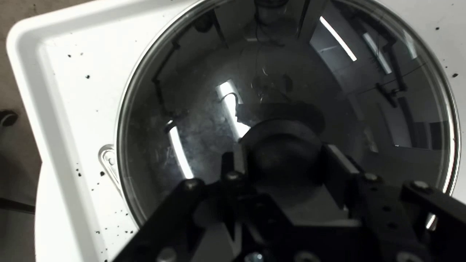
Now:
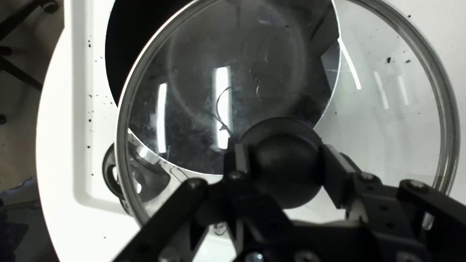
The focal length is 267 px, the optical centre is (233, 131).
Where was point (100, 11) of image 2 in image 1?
[81, 132]
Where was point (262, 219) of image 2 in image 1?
on the gripper
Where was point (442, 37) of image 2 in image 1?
out of view
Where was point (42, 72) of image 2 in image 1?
[19, 190]
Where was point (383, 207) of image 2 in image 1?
on the gripper
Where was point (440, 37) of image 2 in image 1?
out of view
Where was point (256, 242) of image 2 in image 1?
on the gripper
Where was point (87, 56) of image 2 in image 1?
[80, 187]
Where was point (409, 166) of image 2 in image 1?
out of view
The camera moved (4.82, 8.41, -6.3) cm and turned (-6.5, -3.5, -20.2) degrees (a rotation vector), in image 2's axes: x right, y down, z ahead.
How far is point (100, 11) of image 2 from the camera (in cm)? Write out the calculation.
Match in image 1: (81, 132)
Lens distortion: small
With the camera's turn undone = (81, 132) rotated by (6.5, 3.5, 20.2) degrees = (113, 53)
Shift in y = 53 - 11 = 42 px
Pixels from centre = 53 - 131 = -78 px
Depth = (focal length * move down - pixels from centre * move ahead) / shift = (267 * 8.41 - (-78) * (-6.3)) / 42 = (2245.47 - 491.4) / 42 = 1754.07 / 42 = 41.8 cm
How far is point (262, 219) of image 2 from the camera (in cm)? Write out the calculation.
Match in image 1: it moves with the camera, so can't triangulate
Estimated depth: about 9.0 cm
